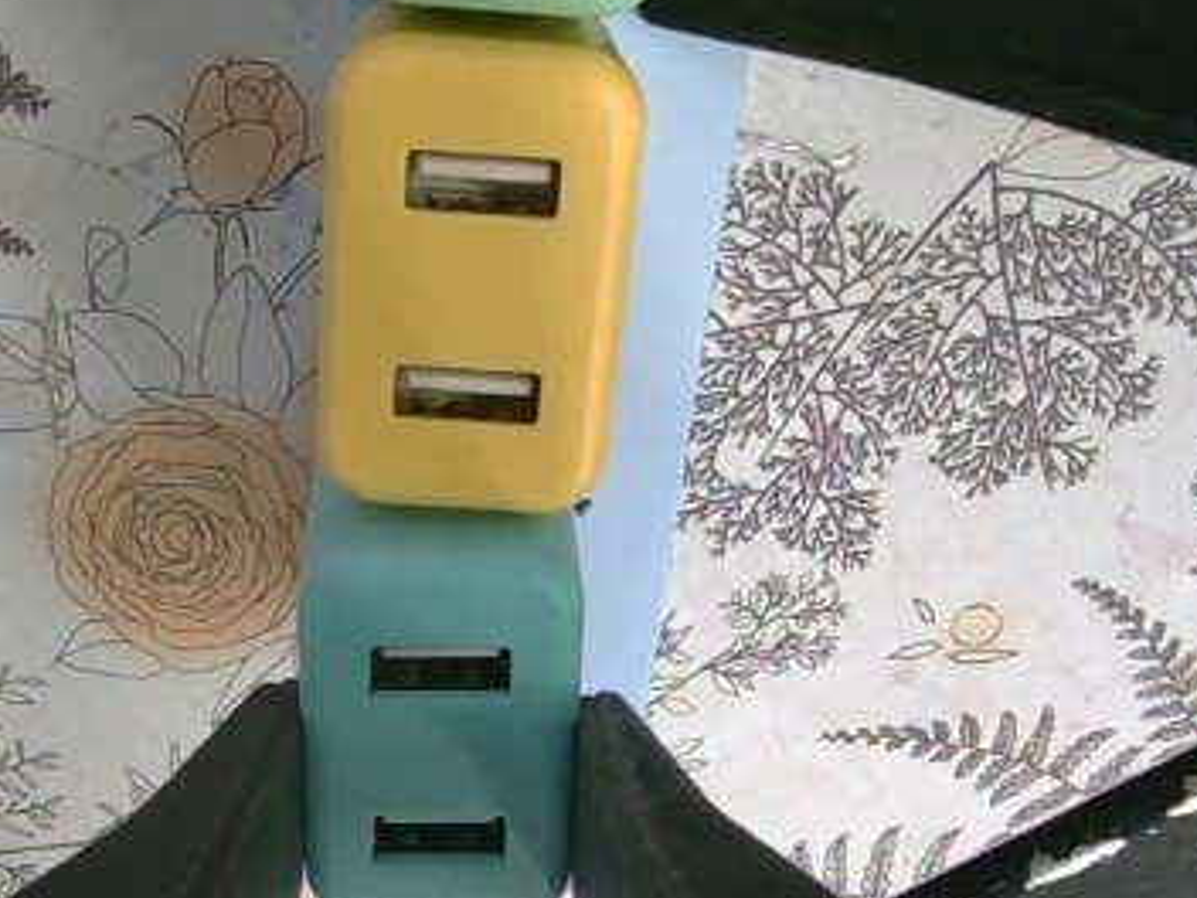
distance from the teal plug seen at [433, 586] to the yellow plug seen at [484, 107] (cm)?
~4.0 cm
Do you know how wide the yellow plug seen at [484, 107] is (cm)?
~2.5 cm
